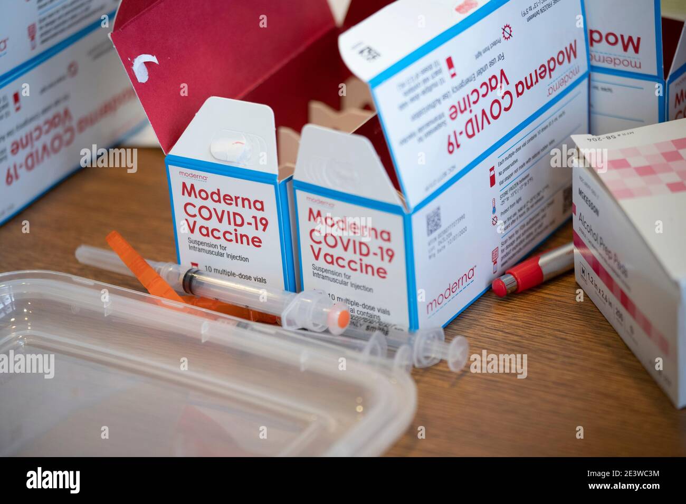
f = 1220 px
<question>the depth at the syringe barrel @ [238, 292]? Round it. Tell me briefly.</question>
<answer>Estimated at 53 cm.</answer>
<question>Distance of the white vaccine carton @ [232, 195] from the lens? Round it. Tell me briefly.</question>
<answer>52 cm or so.</answer>
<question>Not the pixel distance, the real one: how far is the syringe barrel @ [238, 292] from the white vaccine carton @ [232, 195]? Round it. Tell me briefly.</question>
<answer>4 cm</answer>
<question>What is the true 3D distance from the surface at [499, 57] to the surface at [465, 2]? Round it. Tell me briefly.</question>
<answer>Around 3 cm, point to point.</answer>
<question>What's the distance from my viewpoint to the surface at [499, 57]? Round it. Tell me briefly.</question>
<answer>Somewhere near 52 cm.</answer>
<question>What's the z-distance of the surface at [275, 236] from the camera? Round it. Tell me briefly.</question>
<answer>About 52 cm.</answer>
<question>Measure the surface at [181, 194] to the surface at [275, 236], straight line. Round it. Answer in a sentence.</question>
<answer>It's about 5 cm.</answer>
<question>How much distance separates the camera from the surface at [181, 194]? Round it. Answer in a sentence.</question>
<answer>The surface at [181, 194] sits about 53 cm away.</answer>
